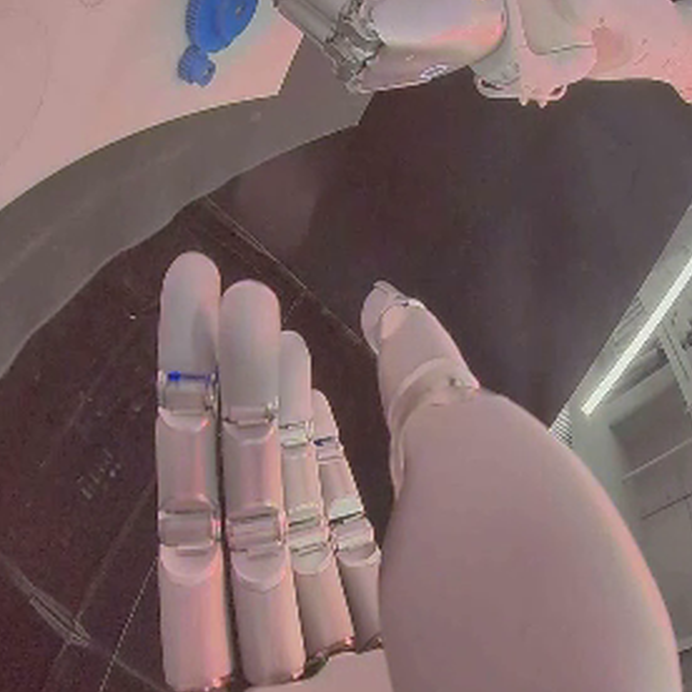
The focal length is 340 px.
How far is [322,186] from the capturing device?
0.90 metres

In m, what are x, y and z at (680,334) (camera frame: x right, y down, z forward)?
(2.456, -0.235, 1.741)

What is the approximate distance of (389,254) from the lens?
0.94 metres

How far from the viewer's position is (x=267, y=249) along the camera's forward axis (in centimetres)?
99.9

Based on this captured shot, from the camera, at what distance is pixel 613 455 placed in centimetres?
207.4

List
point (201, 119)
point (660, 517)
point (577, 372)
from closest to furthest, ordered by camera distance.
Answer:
1. point (201, 119)
2. point (577, 372)
3. point (660, 517)

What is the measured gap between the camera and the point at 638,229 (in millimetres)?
745

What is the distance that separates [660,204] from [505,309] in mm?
561

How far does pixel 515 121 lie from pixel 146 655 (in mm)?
1265

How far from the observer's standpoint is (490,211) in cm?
84.1

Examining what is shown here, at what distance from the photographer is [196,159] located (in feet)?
1.01

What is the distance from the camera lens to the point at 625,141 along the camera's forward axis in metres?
0.68

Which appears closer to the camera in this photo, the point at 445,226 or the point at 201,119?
the point at 201,119

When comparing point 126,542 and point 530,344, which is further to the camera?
point 530,344

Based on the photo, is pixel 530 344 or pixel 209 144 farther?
pixel 530 344

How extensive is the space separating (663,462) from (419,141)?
8.458ft

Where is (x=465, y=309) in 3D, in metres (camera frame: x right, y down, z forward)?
(0.347, -0.094, 0.968)

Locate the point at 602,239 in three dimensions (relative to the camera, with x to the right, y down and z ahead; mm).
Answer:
(712, -290, 789)

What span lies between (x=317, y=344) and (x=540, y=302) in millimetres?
664

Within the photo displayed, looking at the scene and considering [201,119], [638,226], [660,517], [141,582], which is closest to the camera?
[201,119]

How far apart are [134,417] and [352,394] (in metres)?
0.56

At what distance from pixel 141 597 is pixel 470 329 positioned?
1015 mm

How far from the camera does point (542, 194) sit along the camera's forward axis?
0.79 m
